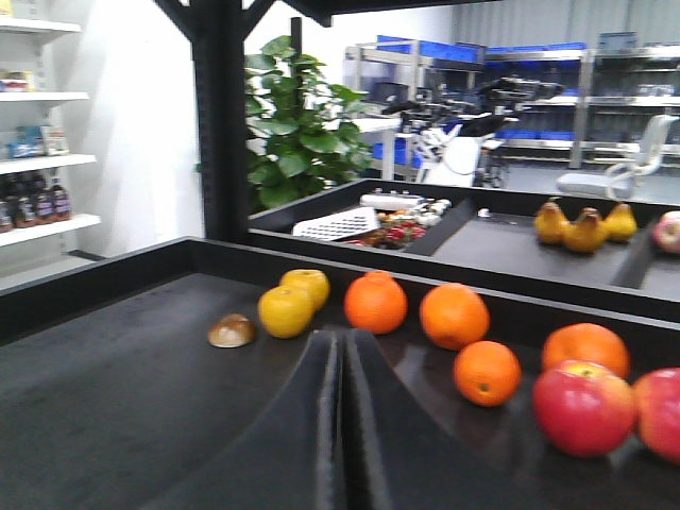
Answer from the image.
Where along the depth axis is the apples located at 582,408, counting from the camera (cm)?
50.2 cm
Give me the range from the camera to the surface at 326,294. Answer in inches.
34.2 in
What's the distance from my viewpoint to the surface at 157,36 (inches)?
91.3 in
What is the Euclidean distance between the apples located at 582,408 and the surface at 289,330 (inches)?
15.9 in
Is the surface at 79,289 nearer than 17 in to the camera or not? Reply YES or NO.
NO
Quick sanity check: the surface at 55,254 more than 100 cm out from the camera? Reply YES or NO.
YES
